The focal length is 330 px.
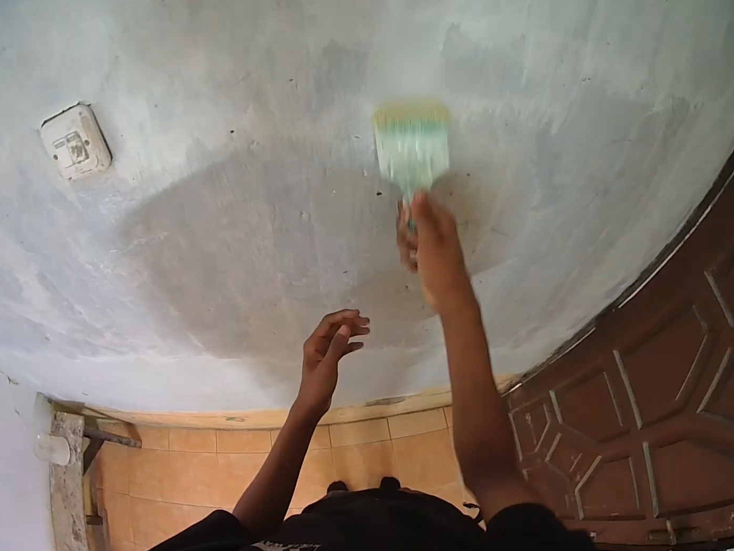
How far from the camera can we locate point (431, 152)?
0.297 meters

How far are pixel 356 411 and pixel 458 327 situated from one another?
1110mm

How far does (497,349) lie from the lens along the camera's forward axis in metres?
0.892

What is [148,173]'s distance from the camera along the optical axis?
27.1 cm

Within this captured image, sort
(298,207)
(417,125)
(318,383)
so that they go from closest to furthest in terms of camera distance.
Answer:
1. (417,125)
2. (298,207)
3. (318,383)

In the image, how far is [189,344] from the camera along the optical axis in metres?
0.599

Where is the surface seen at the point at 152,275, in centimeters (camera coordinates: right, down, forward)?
(-31.5, -0.1, 40.5)

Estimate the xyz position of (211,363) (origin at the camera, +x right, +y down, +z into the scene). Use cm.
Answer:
(-36.3, 20.7, 68.2)

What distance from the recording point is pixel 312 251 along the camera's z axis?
1.430 feet

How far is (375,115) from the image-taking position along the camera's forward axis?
0.892 feet

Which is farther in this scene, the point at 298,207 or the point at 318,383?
the point at 318,383

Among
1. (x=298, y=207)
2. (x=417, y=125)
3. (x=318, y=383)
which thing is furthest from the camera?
(x=318, y=383)

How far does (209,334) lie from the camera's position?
0.578 metres

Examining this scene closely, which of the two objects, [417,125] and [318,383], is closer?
[417,125]

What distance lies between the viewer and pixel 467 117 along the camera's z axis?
29.1cm

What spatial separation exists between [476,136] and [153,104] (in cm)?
32.2

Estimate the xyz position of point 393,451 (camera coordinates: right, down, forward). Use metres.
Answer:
(0.133, 0.861, 1.426)

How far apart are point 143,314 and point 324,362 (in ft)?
1.181

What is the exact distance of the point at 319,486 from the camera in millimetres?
1303

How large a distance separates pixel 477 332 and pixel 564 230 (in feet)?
0.964

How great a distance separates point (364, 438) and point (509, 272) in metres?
1.231

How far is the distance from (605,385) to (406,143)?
3.245ft
